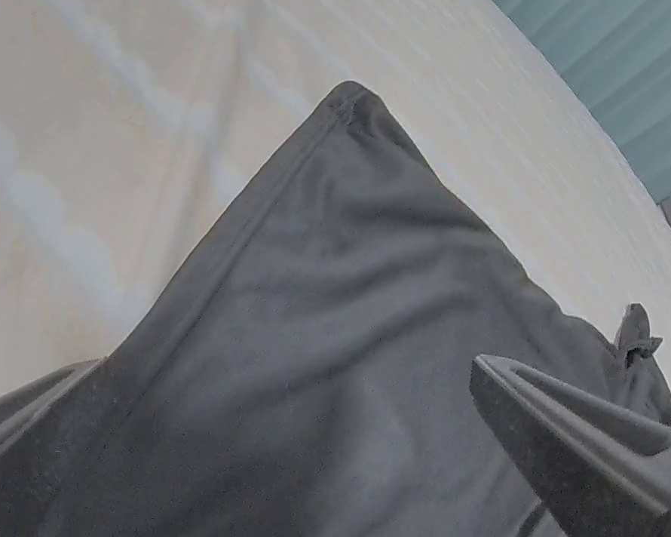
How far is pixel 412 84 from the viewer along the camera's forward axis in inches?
12.53

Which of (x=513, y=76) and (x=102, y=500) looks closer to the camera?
(x=102, y=500)

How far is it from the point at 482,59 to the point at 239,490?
1.933ft

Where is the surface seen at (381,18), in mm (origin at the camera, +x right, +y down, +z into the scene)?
(54, -253, 350)

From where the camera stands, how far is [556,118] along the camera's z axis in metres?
0.641

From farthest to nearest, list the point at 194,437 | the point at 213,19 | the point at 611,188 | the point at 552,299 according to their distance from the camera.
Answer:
the point at 611,188, the point at 552,299, the point at 213,19, the point at 194,437

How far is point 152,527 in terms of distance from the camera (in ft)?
0.331

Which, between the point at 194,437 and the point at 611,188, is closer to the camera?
the point at 194,437

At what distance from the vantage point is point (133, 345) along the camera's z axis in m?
0.118

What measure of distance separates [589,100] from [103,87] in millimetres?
1668

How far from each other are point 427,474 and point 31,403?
157 millimetres

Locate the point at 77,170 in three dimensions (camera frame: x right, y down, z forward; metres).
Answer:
(-0.097, -0.033, 0.124)

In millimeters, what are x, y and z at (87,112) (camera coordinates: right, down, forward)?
(-103, -61, 133)

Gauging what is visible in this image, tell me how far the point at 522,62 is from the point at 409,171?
687mm

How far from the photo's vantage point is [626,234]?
62.0 cm

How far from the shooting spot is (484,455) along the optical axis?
194 millimetres

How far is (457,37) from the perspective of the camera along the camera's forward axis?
48.3cm

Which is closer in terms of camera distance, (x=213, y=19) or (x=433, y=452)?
(x=433, y=452)

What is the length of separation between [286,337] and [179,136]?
98 mm

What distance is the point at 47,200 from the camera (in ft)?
0.376

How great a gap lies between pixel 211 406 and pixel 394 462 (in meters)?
0.082

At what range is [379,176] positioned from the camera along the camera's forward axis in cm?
21.6

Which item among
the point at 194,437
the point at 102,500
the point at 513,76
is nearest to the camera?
the point at 102,500
